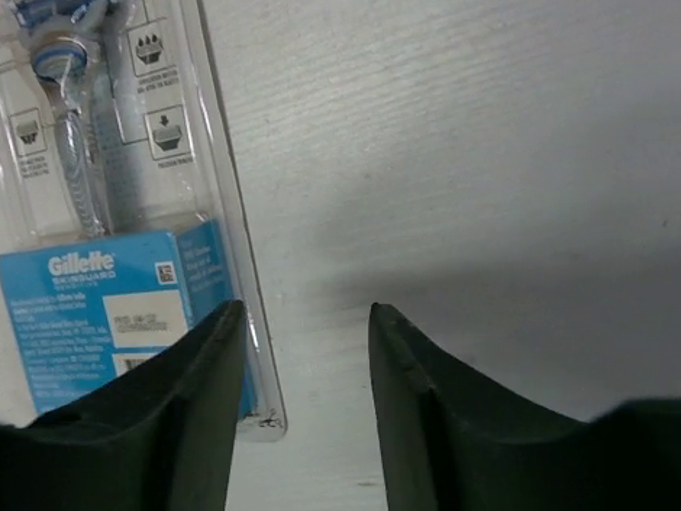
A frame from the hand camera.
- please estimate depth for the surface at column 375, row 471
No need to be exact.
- 7 inches
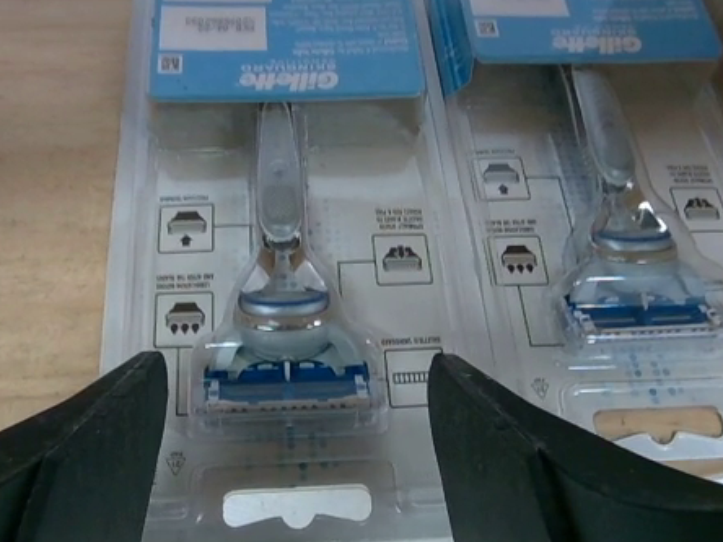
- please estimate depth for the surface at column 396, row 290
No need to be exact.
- 7 inches
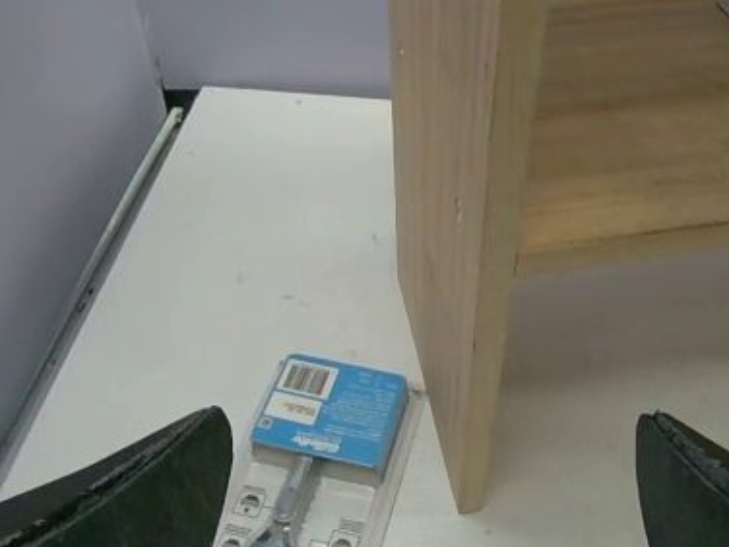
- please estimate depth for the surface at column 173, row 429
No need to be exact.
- 5 inches
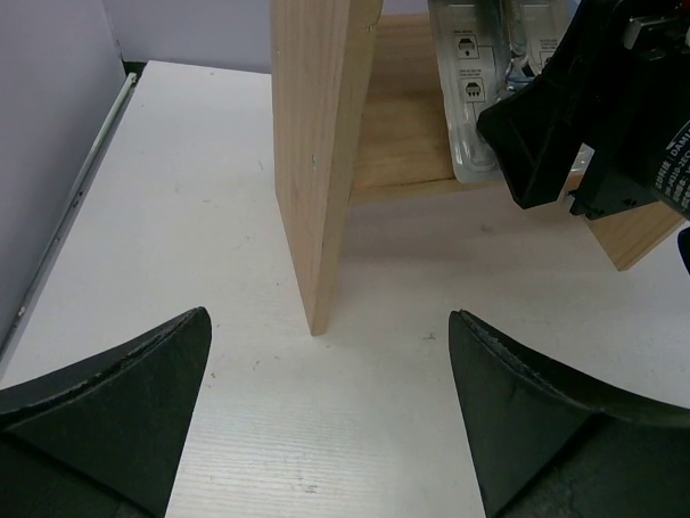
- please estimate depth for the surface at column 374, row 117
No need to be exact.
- 12 inches
